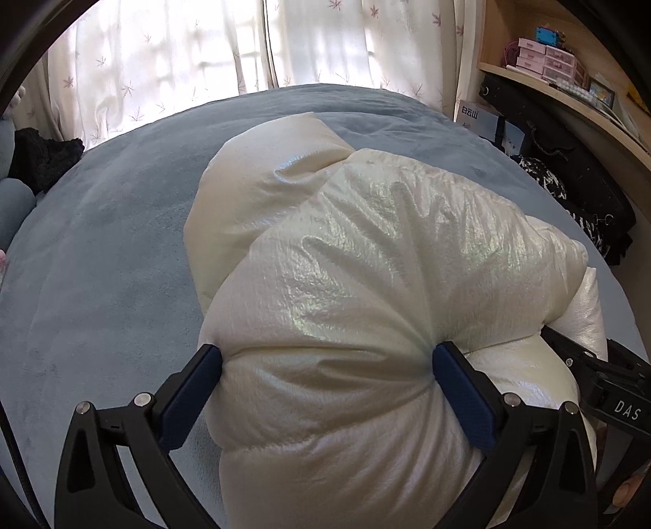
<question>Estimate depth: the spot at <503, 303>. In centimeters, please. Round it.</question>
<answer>It's 10 centimeters away.</answer>
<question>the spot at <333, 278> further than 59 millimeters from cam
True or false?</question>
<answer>true</answer>
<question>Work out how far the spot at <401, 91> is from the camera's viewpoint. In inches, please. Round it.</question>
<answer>I'd estimate 33 inches.</answer>
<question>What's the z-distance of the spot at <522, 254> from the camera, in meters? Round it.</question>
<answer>Around 0.10 meters.</answer>
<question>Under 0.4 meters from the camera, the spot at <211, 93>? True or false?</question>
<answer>false</answer>
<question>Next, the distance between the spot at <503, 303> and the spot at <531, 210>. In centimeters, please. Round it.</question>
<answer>Roughly 35 centimeters.</answer>
